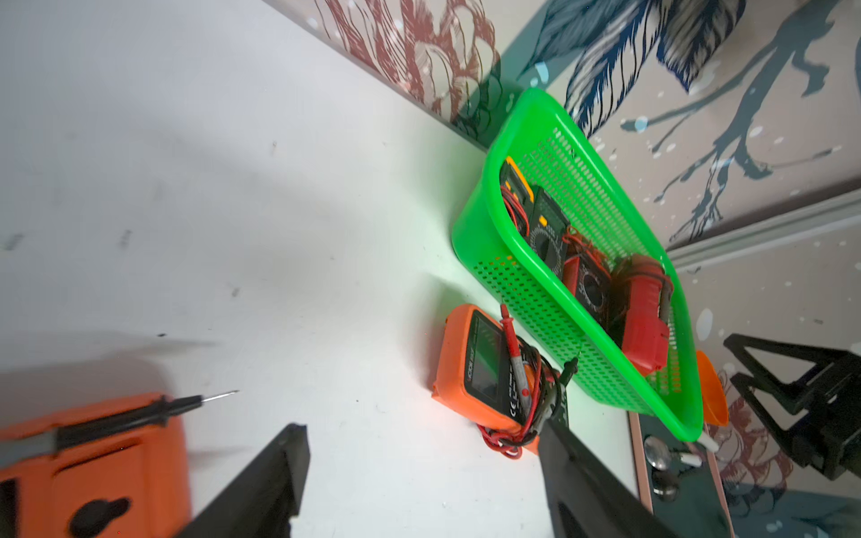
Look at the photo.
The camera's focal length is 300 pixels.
The lateral correction needed for the face-down orange multimeter at column 93, row 465 is to the left.
Depth-wise, along the approach, the face-down orange multimeter at column 93, row 465 lies in front of the fingers by 1.0 cm.
Seen from the hand camera, aiming at the face-down orange multimeter at column 93, row 465 calls for a shift down.
